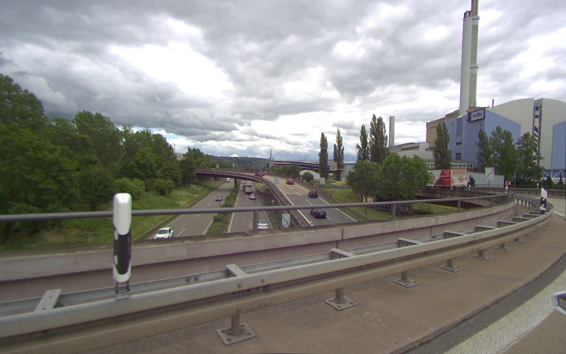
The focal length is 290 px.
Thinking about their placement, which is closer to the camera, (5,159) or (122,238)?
(5,159)

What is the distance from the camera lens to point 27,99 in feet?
156

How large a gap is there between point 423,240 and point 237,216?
52743 millimetres

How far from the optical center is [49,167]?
2871 centimetres

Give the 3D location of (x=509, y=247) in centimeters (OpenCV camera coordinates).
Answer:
(493, 145, 637)

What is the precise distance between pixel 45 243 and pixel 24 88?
3023 cm

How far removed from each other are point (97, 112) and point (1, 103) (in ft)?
115

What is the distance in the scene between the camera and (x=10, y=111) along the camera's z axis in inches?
1735

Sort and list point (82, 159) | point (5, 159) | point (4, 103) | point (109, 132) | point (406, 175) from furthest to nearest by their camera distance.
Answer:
point (109, 132)
point (82, 159)
point (4, 103)
point (406, 175)
point (5, 159)

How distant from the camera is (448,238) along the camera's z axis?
162 inches

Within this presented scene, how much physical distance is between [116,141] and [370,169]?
6687 cm

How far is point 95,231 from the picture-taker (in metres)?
38.9

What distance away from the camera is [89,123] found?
72.8 m

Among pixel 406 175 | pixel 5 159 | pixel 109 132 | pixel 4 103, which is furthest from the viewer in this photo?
pixel 109 132

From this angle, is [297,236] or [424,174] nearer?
[297,236]

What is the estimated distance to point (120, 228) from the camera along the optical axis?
42.8 metres

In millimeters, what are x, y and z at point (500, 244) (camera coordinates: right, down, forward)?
(4832, 1407, 6523)

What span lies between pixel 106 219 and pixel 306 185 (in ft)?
160

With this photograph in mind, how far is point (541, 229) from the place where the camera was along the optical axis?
8940 millimetres

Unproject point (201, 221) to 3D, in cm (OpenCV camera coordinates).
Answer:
(-1503, 727, 5205)

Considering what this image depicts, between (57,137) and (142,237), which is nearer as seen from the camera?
(142,237)

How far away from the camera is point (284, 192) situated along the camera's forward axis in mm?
67203

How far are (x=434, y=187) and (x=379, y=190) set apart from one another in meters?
7.63
